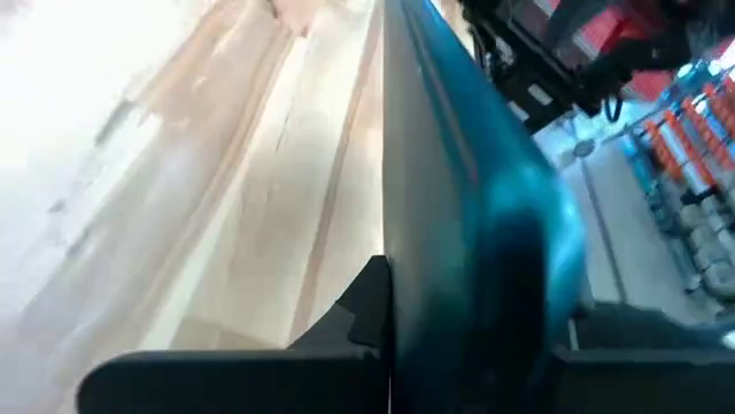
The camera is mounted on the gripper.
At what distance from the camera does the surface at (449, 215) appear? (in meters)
0.050
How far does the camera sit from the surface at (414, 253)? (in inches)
2.7
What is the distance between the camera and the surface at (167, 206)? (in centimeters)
16.8
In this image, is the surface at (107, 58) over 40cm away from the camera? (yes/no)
No
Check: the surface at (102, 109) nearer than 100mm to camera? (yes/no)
No
